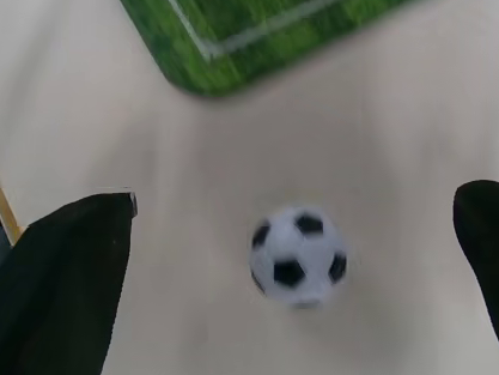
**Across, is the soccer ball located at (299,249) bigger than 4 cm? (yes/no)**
no

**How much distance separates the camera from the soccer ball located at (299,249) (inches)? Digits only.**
4

